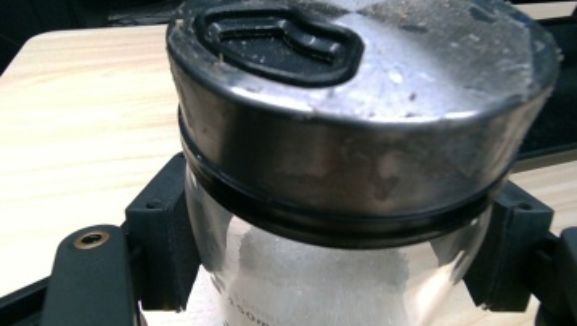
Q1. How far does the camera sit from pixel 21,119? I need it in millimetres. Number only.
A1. 260

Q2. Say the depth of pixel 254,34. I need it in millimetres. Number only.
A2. 56

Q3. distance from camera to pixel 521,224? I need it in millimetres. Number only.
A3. 71

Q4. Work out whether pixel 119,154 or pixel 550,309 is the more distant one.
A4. pixel 119,154

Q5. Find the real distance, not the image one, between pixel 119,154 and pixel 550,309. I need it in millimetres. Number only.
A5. 235

